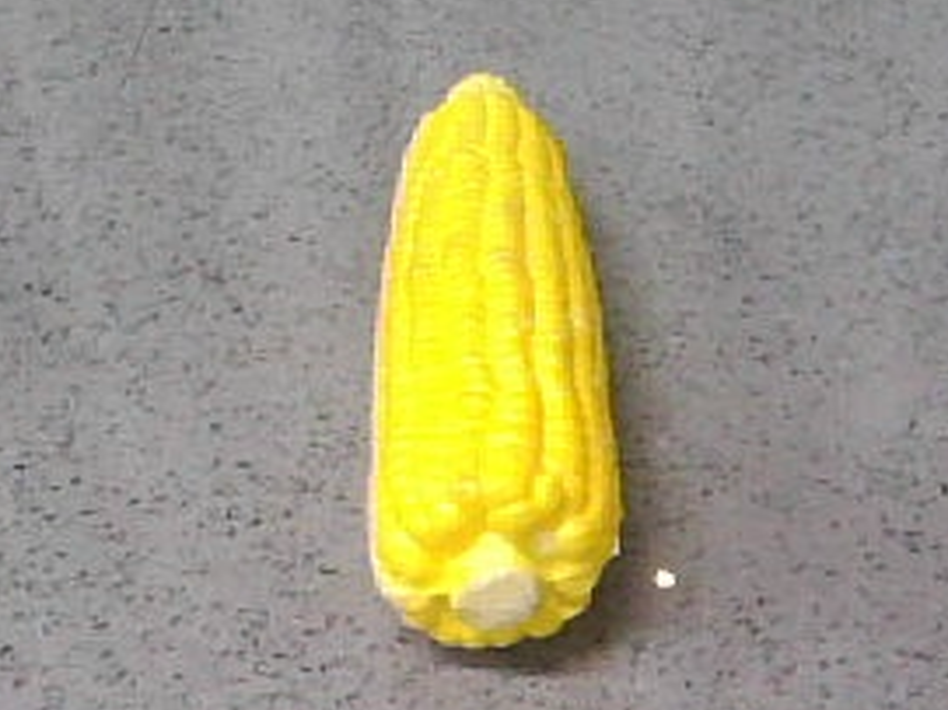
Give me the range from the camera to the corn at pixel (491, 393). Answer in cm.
about 32.5 cm
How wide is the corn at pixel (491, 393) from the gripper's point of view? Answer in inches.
about 1.8 in
